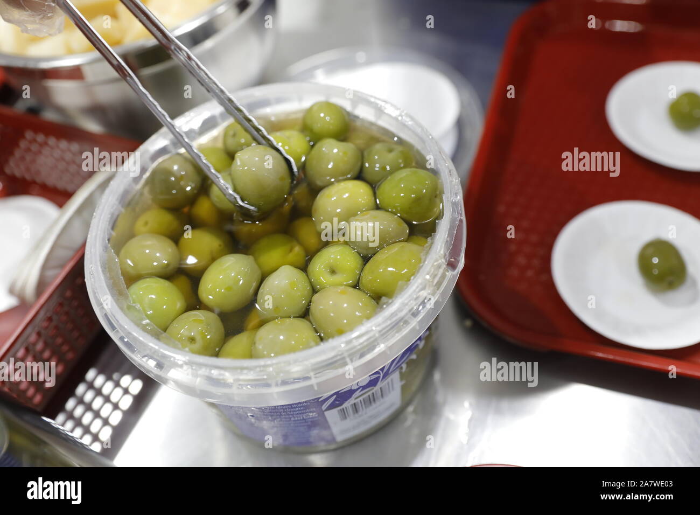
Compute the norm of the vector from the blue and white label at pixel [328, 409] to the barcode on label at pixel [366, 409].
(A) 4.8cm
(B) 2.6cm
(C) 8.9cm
B
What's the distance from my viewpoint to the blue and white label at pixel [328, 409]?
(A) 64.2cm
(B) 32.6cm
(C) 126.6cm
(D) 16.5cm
B
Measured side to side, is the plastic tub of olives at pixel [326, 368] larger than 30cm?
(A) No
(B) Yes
A
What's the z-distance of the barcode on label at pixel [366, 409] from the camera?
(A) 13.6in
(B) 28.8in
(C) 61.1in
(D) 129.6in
A
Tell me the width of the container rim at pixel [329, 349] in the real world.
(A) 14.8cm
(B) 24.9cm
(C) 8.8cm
A
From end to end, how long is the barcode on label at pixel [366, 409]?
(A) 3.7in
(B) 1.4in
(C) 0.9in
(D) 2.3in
B
